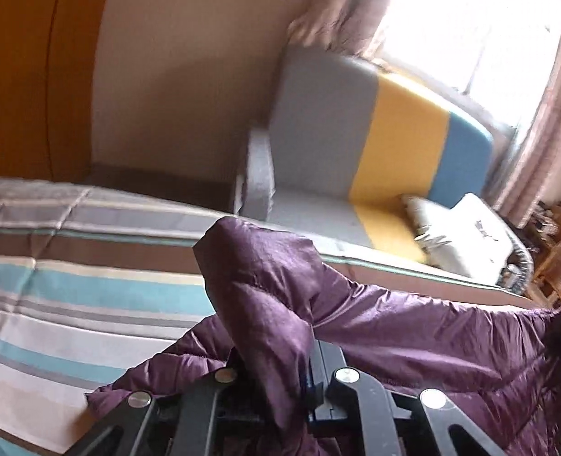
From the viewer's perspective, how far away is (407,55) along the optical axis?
3.569ft

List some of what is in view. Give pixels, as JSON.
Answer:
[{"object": "purple jacket", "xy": [419, 349]}, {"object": "striped bed", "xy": [31, 295]}]

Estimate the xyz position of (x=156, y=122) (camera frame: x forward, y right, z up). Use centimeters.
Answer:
(117.6, -57.6, 50.3)

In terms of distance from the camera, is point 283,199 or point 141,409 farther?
point 283,199

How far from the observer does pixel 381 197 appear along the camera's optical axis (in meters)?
1.034

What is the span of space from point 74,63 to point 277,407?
1.485 m

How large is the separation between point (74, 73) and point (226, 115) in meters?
0.786

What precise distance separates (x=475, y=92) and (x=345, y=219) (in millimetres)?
1150

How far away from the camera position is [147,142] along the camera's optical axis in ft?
4.031

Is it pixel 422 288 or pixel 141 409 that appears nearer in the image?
pixel 141 409

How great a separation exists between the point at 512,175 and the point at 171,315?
1.754 meters

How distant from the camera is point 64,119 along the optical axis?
945mm

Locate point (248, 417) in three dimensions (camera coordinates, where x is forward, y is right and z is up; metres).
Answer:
(0.066, -0.009, -0.053)

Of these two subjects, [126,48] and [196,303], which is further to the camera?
[126,48]

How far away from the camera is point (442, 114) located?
0.948 meters

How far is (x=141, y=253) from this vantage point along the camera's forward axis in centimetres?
32.1

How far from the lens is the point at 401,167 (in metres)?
0.997

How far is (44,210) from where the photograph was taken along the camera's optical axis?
331mm
